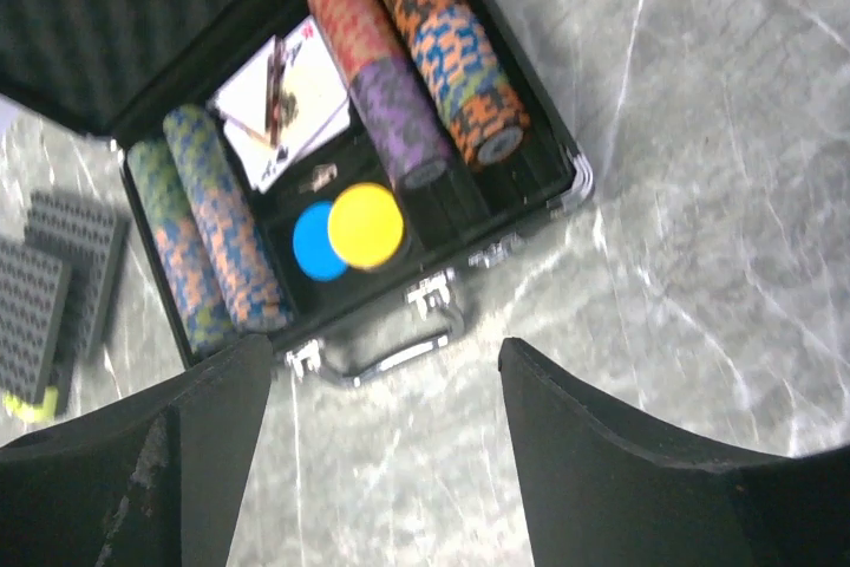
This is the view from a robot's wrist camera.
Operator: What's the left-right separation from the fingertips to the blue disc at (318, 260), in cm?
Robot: 5.1 left
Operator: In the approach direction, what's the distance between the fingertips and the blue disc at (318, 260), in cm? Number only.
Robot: 14.9
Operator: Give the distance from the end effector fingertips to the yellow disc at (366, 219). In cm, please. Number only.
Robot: 17.6
